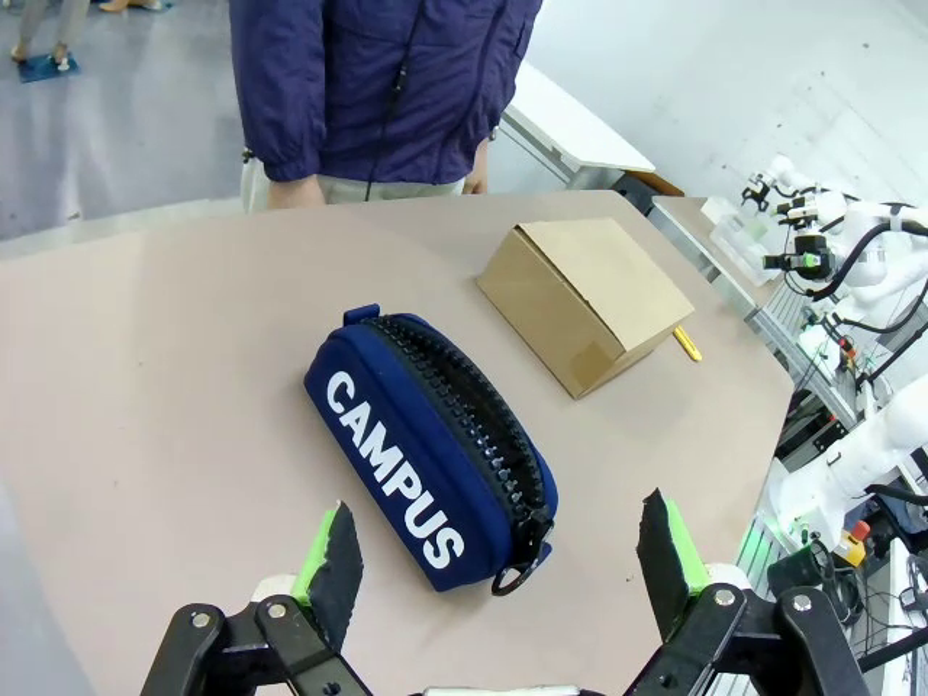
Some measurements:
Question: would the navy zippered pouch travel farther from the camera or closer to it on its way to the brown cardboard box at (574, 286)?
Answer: Farther

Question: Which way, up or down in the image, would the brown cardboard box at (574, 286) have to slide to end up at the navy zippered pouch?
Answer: Down

